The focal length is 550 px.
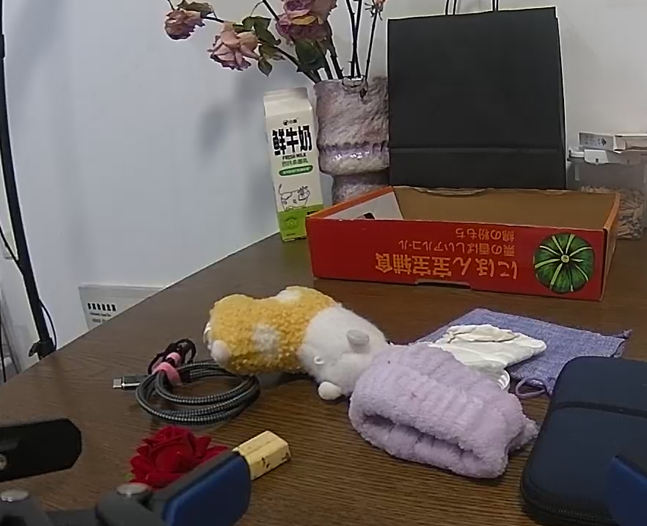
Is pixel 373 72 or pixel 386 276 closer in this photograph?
pixel 386 276

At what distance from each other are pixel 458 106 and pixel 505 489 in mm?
591

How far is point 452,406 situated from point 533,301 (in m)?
0.260

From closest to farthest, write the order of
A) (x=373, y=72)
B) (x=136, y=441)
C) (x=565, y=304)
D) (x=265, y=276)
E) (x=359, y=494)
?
(x=359, y=494)
(x=136, y=441)
(x=565, y=304)
(x=265, y=276)
(x=373, y=72)

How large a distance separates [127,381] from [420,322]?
251mm

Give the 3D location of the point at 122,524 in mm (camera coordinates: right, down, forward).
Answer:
(-34, 40, 75)

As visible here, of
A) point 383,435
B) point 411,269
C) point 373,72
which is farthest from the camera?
point 373,72

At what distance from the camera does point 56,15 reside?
1.200 meters

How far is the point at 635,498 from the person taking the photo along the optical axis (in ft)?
0.317

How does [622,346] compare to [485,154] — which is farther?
[485,154]

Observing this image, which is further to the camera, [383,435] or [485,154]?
[485,154]

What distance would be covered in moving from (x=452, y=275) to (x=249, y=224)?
2.037 ft

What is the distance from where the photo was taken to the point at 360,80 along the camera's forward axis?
766 millimetres

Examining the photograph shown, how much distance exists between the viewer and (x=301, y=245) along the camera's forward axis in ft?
2.630

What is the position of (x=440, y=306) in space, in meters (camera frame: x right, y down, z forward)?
(0.108, 0.040, 0.498)

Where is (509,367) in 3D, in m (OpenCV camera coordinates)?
(0.125, 0.070, 0.348)

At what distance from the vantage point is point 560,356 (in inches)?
13.96

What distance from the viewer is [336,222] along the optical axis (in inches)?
23.05

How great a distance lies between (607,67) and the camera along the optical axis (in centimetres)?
70.0

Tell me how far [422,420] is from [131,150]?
3.599ft

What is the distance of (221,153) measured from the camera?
106.7 cm

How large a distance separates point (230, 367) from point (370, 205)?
41.5cm

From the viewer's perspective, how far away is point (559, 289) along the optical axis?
474mm
